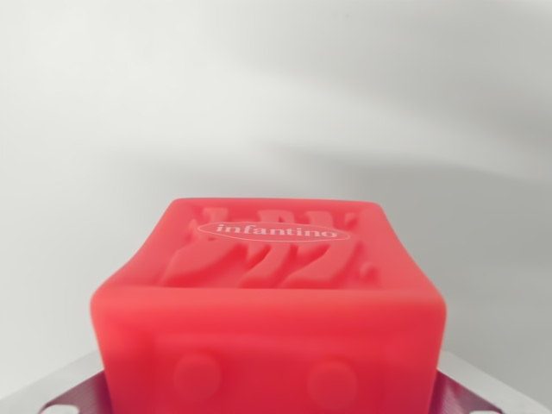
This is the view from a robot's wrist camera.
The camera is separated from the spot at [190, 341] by 3 in.
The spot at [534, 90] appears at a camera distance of 7 in.
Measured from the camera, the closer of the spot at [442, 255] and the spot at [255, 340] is the spot at [255, 340].
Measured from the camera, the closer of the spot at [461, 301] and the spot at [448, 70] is the spot at [448, 70].
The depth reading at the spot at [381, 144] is 8 in.
